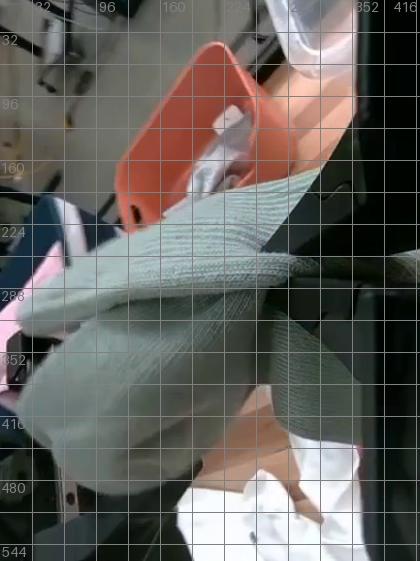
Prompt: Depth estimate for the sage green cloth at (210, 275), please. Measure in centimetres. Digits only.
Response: 9.3

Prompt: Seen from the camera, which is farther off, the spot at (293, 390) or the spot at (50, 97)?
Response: spot at (50, 97)

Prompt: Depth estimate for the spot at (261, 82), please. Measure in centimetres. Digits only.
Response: 44.7

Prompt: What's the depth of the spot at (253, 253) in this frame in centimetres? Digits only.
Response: 9.4

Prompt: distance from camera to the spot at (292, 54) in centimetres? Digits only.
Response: 22.0

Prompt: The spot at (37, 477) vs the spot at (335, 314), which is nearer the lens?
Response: spot at (335, 314)

